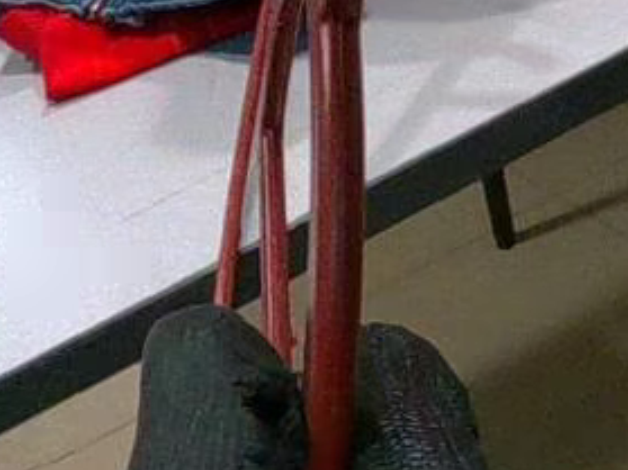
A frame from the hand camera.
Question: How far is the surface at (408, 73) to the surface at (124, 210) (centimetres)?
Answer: approx. 9.3 cm

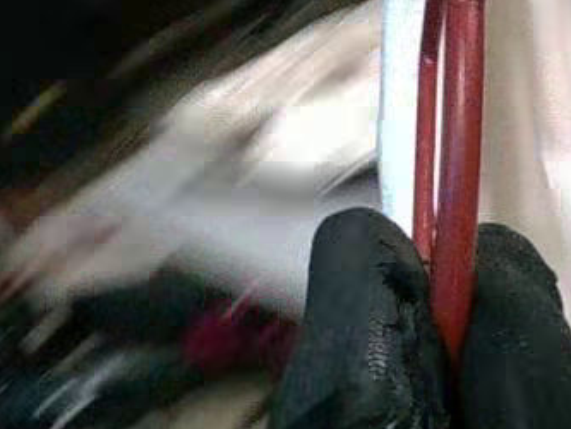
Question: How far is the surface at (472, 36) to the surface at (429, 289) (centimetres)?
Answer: approx. 2.9 cm

